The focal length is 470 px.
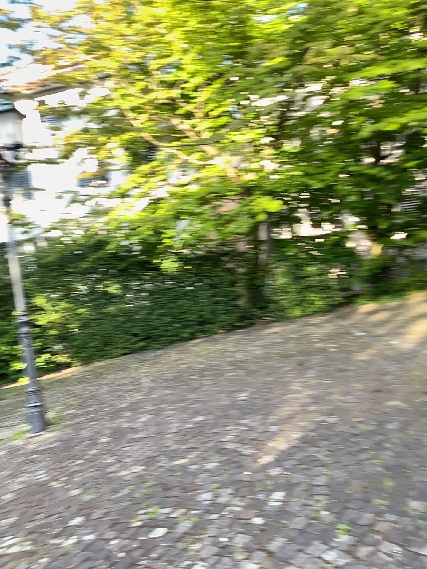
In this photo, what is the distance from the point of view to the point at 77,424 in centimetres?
498

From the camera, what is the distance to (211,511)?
102 inches

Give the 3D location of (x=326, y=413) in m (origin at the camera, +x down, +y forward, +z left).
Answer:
(1.07, 3.73, -0.90)

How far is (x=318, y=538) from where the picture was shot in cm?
214

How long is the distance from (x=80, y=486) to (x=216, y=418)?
1377 mm

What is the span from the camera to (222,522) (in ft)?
8.03

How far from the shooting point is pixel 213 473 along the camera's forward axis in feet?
10.0

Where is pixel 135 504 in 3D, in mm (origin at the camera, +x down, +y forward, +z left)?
(1355, 2830, 460)

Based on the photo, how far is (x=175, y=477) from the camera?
311cm

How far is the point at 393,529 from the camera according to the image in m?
2.11

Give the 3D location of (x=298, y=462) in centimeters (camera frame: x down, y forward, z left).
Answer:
(114, 293, -53)

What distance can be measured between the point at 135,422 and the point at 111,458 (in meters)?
0.86

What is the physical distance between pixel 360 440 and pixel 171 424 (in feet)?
5.98

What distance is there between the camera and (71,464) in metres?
3.76

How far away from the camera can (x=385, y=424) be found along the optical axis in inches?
129
